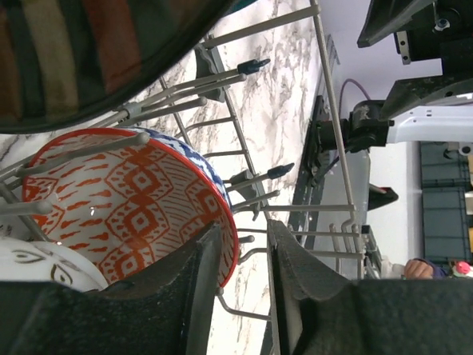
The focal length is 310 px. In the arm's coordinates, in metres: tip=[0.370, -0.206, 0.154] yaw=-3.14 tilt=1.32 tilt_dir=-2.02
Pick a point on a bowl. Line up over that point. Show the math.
Bowl: pixel (129, 204)
Spot straight below the gripper: (148, 231)
Offset right in the picture ≈ -0.011 m
Offset up in the picture ≈ 0.015 m
Picture right, in the arm's axes = (cos(yaw), sin(yaw)) = (cos(-3.14), sin(-3.14)) = (-1.000, -0.002)
Picture up, in the arm's axes = (-sin(yaw), cos(yaw)) = (0.002, -1.000)
Move = offset right × picture right + offset up × picture up = -0.011 × (-1.000, -0.002) + 0.015 × (0.002, -1.000) = (0.011, -0.015) m
Target = tip + move = (0.370, -0.206) + (0.011, -0.015) = (0.381, -0.221) m
Distance to move = √(0.011² + (-0.015)²) = 0.019 m
Already lined up (within 0.02 m)? 0.019 < 0.02, so yes
